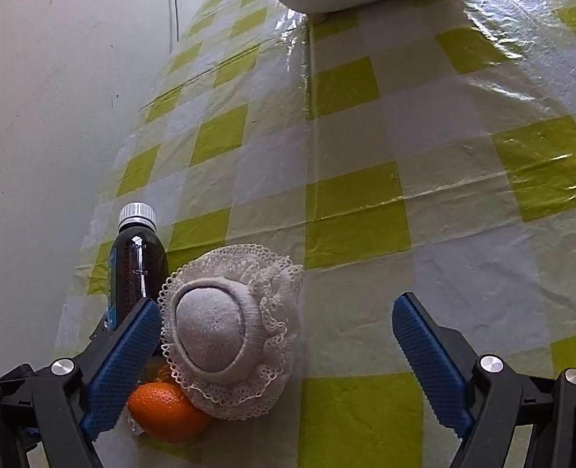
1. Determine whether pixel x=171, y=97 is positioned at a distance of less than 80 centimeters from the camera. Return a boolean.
true
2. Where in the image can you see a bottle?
x=135, y=263
